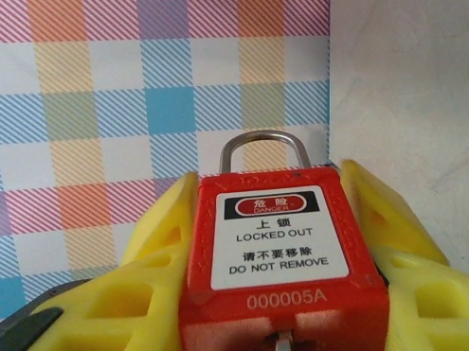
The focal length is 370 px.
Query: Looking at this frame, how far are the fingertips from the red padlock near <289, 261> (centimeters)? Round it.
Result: 2 cm
